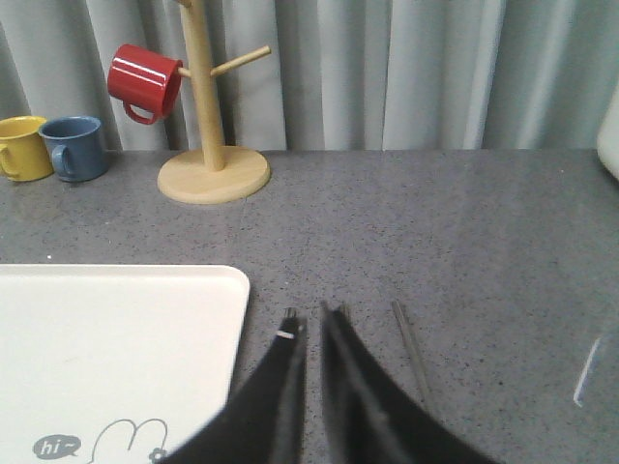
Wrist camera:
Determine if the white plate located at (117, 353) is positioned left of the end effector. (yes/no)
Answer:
Yes
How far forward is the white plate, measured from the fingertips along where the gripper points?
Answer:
Approx. 230 mm
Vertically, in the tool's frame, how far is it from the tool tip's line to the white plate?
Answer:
Down by 168 mm
